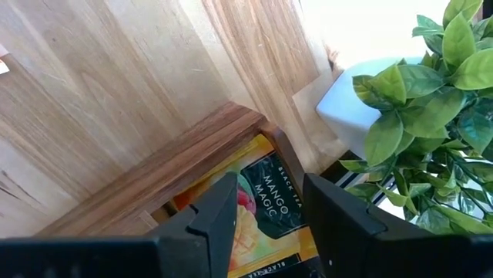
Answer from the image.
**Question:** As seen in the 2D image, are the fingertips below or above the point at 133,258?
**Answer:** above

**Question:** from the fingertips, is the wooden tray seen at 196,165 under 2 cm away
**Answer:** no

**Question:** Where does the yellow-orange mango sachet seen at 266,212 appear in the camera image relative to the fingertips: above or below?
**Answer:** below

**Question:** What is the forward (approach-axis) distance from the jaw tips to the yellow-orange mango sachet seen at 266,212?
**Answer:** about 2.3 cm

